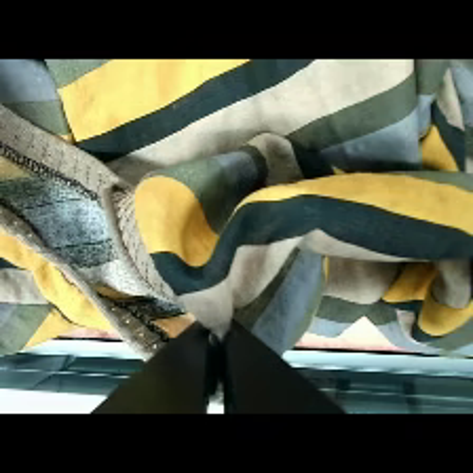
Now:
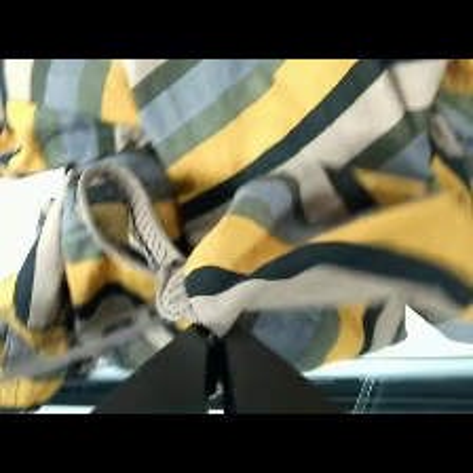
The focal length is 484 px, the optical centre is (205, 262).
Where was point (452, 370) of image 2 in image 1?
[393, 365]
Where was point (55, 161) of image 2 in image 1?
out of view
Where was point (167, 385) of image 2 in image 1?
on the gripper
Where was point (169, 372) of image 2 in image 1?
on the gripper
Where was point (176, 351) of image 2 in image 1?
on the gripper
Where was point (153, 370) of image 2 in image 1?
on the gripper
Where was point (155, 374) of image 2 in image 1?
on the gripper
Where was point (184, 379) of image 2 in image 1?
on the gripper
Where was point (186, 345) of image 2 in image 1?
on the gripper
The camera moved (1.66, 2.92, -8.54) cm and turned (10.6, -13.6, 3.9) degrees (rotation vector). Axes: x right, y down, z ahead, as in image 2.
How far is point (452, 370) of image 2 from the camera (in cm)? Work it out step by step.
Match in image 1: (393, 365)
Lens distortion: small
With the camera's turn undone = (393, 365) rotated by (-10.6, 13.6, -3.9) degrees = (572, 466)
Disparity in x = 572 - 452 = 120 px
Pixels from centre = 572 - 205 = 367 px
Depth = (focal length · move right - pixels from centre · move ahead) / disparity = (484 · 1.66 - 367 · (-8.54)) / 120 = (803.44 - (-3134.18)) / 120 = 3937.62 / 120 = 32.8 cm
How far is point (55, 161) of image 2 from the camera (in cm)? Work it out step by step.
Match in image 1: out of view, so can't triangulate
Depth ≈ 37.0 cm
